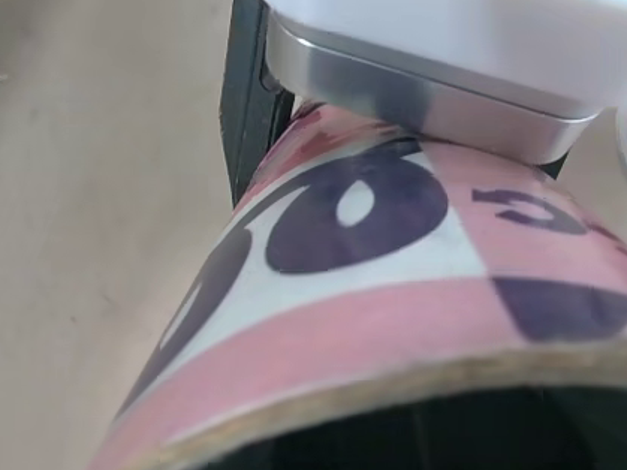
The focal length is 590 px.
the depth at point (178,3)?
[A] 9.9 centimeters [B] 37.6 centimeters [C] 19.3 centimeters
[C] 19.3 centimeters
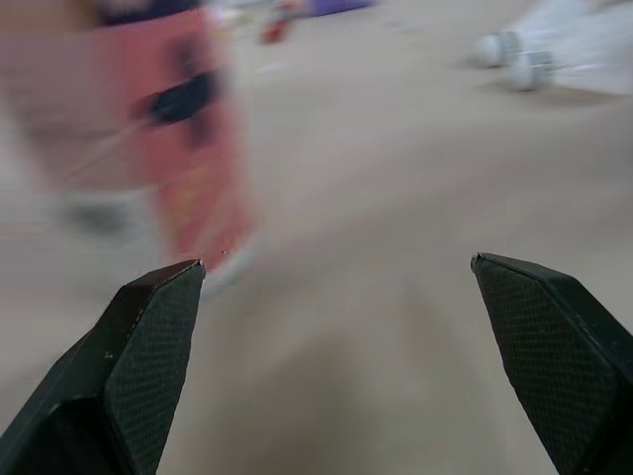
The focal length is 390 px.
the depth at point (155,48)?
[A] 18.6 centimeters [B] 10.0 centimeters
[B] 10.0 centimeters
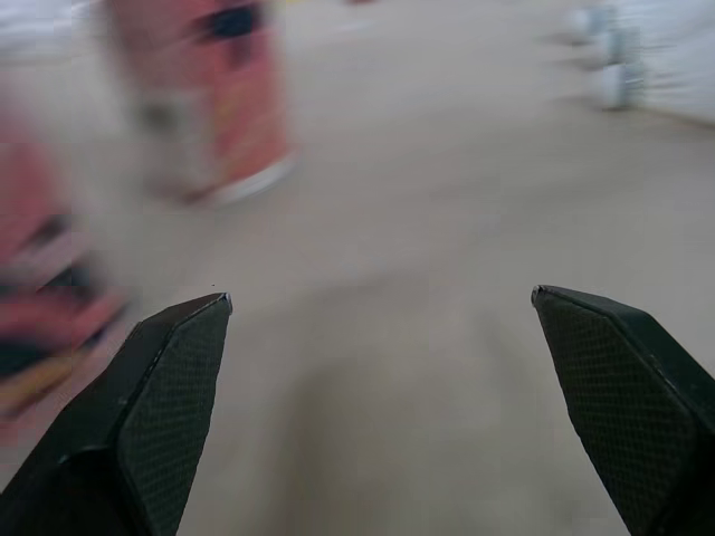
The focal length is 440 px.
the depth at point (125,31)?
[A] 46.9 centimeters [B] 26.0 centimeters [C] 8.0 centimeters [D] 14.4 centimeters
[D] 14.4 centimeters
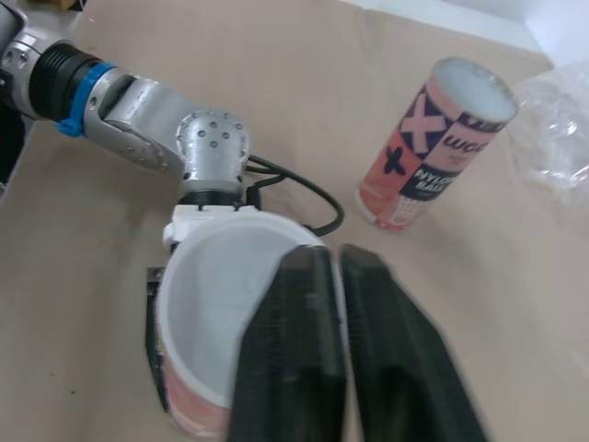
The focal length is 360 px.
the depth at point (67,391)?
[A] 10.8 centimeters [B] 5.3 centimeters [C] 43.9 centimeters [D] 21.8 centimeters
[D] 21.8 centimeters
